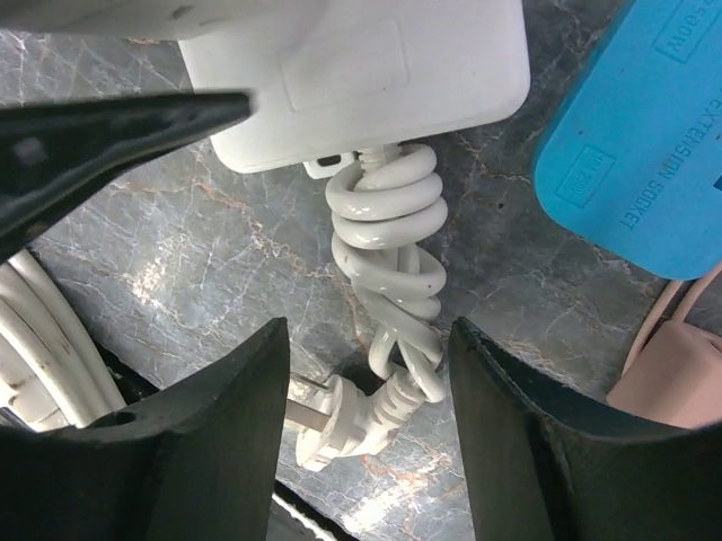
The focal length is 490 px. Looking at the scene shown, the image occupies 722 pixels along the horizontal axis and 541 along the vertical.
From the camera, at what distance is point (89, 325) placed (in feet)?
0.661

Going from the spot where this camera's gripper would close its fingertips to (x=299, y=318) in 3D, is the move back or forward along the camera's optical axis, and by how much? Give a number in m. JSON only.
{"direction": "forward", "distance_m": 0.027}

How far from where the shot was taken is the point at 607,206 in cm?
12.0

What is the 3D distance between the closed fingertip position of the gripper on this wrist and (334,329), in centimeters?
2.8

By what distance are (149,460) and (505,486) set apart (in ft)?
0.201

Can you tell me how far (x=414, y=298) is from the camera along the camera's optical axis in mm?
135

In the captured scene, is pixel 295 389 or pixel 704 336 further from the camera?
pixel 295 389

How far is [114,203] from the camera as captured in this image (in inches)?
6.87

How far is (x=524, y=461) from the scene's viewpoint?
7.5 centimetres

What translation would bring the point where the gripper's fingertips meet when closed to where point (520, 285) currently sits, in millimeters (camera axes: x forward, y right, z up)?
(2, 48, 13)

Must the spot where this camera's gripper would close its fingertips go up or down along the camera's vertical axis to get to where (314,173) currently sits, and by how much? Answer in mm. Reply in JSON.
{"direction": "up", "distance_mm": 46}

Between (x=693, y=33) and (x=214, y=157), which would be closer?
(x=693, y=33)

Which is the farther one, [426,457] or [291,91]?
[426,457]

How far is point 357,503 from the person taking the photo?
0.208 m

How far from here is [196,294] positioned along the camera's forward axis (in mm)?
183

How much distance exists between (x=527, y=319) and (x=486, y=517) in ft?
0.233

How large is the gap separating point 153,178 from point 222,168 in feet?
0.087

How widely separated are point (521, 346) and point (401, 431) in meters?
0.059

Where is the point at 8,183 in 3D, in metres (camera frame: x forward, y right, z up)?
(0.059, -0.042, 0.010)

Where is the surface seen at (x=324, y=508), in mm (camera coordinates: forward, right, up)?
(214, -16, -105)

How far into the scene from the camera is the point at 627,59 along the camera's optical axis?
0.107 meters

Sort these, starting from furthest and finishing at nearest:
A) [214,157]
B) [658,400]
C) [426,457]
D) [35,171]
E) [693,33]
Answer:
[426,457] > [214,157] > [658,400] > [693,33] > [35,171]

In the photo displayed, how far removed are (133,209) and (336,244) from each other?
0.084 metres

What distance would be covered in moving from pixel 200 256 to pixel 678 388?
0.153 m

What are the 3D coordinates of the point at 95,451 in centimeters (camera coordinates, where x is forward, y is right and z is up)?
(4.5, -2.4, -1.7)

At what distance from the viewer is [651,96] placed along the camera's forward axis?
10.9 centimetres

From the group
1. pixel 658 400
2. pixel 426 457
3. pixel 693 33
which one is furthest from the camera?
pixel 426 457
